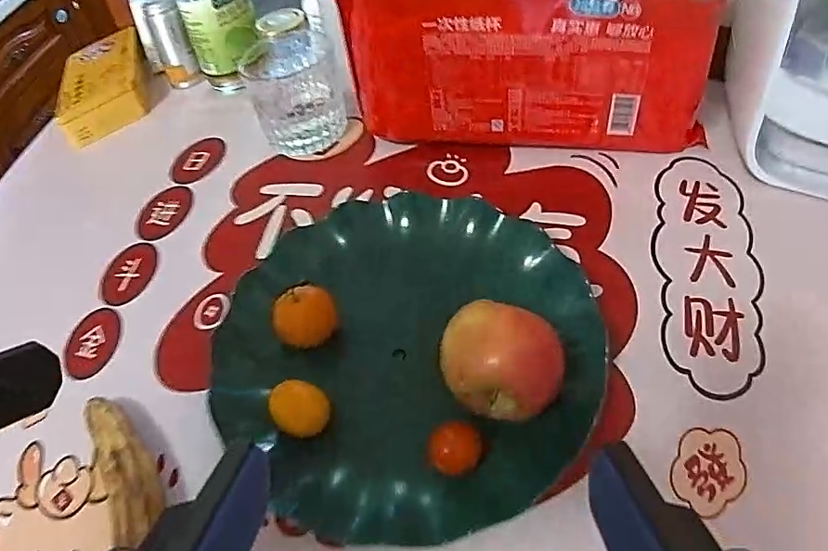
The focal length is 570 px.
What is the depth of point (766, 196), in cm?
41.0
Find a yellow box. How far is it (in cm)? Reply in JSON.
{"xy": [103, 86], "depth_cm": 52.9}
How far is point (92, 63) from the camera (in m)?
0.570
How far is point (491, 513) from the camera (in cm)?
27.4
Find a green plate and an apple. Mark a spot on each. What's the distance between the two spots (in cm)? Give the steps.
Green plate: pixel (403, 262), depth ≈ 38.7 cm
Apple: pixel (500, 358), depth ≈ 28.2 cm
Difference across the image ≈ 7.7 cm
Depth difference = 38.7 − 28.2 = 10.5 cm
Straight-line distance = √(difference across the image² + depth difference²) = √(7.7² + 10.5²) = 13.0 cm
